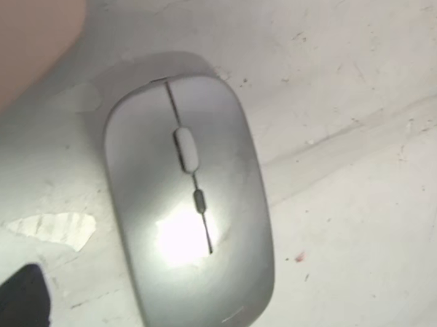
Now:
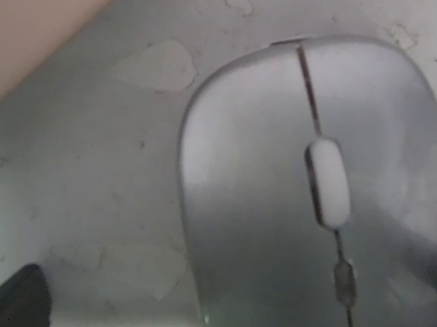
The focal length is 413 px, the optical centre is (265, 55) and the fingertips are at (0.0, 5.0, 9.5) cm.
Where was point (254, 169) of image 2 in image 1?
[140, 149]
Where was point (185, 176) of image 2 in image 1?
[107, 156]
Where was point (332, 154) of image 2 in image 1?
[187, 134]
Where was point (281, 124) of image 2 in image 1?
[159, 121]
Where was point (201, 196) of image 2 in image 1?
[110, 167]
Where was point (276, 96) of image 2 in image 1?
[155, 107]
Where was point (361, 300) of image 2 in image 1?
[209, 209]
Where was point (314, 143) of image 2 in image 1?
[177, 129]
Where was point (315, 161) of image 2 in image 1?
[178, 138]
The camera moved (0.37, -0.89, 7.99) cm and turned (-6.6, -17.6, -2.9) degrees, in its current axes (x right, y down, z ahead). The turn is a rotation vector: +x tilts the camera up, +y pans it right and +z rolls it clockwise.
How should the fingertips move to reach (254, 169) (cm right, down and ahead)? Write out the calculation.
In image 1: (140, 149)
Lens distortion: small
Without the rotation = (140, 149) rotated by (6.6, 17.6, 2.9) degrees = (268, 94)
Disparity in y = 94 − 169 = -75 px
Pixels from centre = 94 − 55 = 39 px
Depth = (focal length × move down − pixels from centre × move ahead) ÷ disparity = (413 × (-0.89) − 39 × 7.99) ÷ (-75) = (-367.57 − 311.61) ÷ (-75) = -679.18 ÷ (-75) = 9.1 cm
Right of the camera ≈ -0.2 cm
Down from the camera ≈ 2.3 cm
From the fingertips = (right, down, depth) − fingertips = (-0.2, 2.3, 9.1) − (0.0, 5.0, 9.5) = (-0.2, -2.7, -0.4) cm
Between the fingers? no
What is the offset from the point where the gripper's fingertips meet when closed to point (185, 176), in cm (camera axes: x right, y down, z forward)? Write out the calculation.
In image 1: (107, 156)
Lens distortion: small
Without the rotation = (107, 156) rotated by (6.6, 17.6, 2.9) degrees = (239, 97)
Disparity in y = 97 − 176 = -79 px
Pixels from centre = 97 − 55 = 42 px
Depth = (focal length × move down − pixels from centre × move ahead) ÷ disparity = (413 × (-0.89) − 42 × 7.99) ÷ (-79) = (-367.57 − 335.58) ÷ (-79) = -703.15 ÷ (-79) = 8.9 cm
Right of the camera ≈ -1.7 cm
Down from the camera ≈ 2.4 cm
From the fingertips = (right, down, depth) − fingertips = (-1.7, 2.4, 8.9) − (0.0, 5.0, 9.5) = (-1.7, -2.6, -0.6) cm
Between the fingers? no
